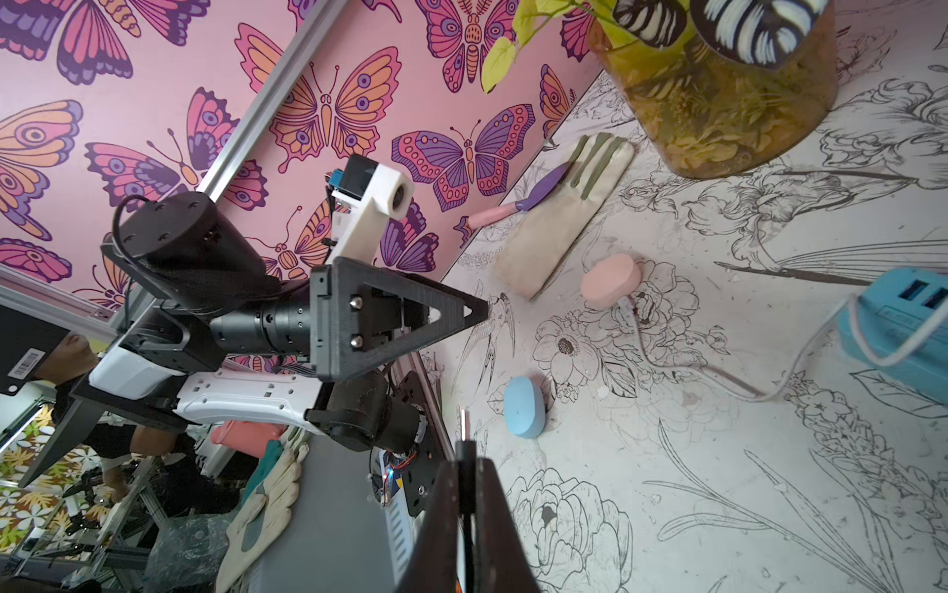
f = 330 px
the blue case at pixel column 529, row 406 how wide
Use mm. A gripper closing on the blue case at pixel column 529, row 406 needs an opening of about 44 mm.
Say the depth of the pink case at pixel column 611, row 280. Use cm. The z-distance from the camera to the pink case at pixel column 611, row 280 is 34.1 cm.
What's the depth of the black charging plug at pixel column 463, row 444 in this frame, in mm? The range from the camera to the black charging plug at pixel column 463, row 444 is 94 mm.
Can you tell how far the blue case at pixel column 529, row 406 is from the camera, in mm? The distance from the camera to the blue case at pixel column 529, row 406 is 340 mm.
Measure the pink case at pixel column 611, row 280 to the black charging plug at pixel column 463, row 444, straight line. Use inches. The distance from the pink case at pixel column 611, row 280 to the black charging plug at pixel column 463, row 444 is 11.5 in.
